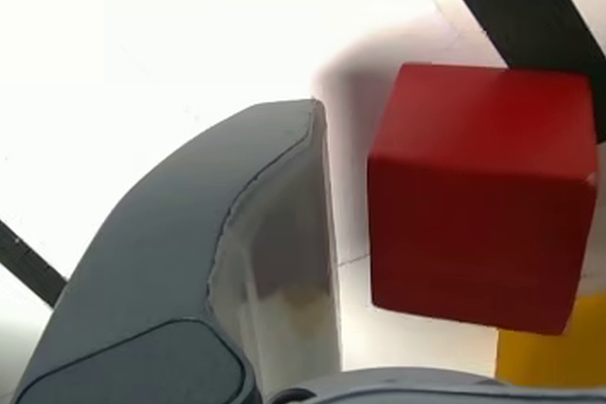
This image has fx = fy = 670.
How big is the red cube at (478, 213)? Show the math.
True span ≈ 5.3 cm
Endpoints: (470, 321), (490, 69)
Span in pixels = √((490 - 470)² + (321 - 69)²) = 253 px
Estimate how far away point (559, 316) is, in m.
0.13
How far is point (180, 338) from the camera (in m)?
0.07
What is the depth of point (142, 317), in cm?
7.6
